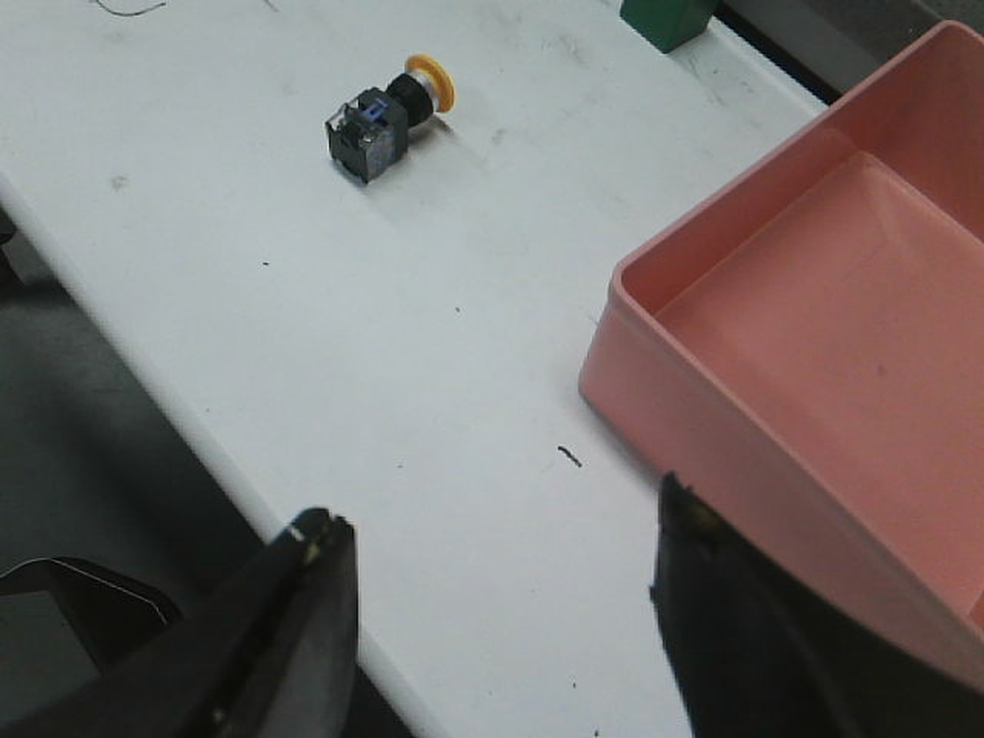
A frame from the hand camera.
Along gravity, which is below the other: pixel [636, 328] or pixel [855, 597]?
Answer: It's pixel [855, 597].
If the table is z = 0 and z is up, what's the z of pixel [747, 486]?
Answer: It's 6.0 cm up.
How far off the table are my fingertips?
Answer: The tips are 23.9 cm up.
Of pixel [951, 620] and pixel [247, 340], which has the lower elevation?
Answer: Pixel [247, 340] is lower.
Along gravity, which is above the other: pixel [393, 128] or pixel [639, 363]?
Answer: Pixel [639, 363] is higher.
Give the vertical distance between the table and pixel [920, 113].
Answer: It's 5.1 cm up.
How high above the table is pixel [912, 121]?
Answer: Its height is 4.4 cm.
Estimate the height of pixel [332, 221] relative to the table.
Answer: Its height is 0.0 cm.
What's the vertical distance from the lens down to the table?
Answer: It's 35.5 cm up.
